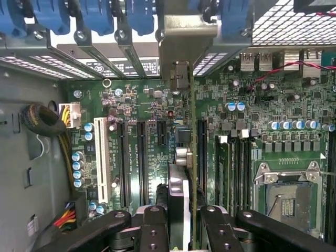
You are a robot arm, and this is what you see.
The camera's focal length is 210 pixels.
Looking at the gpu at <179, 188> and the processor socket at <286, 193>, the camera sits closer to the gpu.
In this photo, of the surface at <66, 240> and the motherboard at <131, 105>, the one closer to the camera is the surface at <66, 240>.
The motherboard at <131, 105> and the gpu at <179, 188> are 11.9 cm apart.
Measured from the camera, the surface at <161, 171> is 21.8 cm away.
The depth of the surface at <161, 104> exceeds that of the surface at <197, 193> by 8.3 cm.
